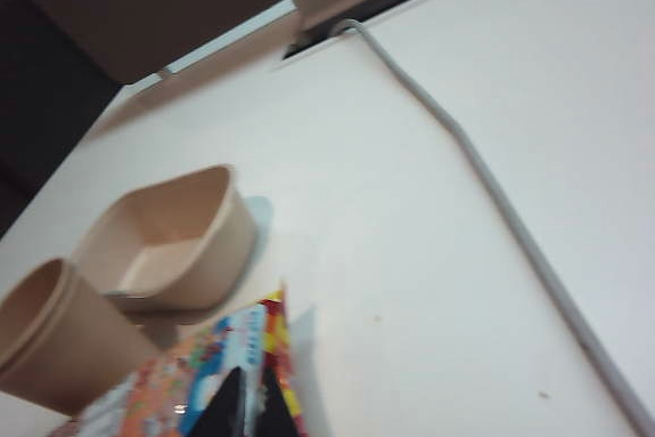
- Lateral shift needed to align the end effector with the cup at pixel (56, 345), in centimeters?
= left: 11.8
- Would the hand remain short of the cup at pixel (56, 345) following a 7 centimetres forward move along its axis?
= yes
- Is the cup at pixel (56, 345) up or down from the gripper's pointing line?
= down
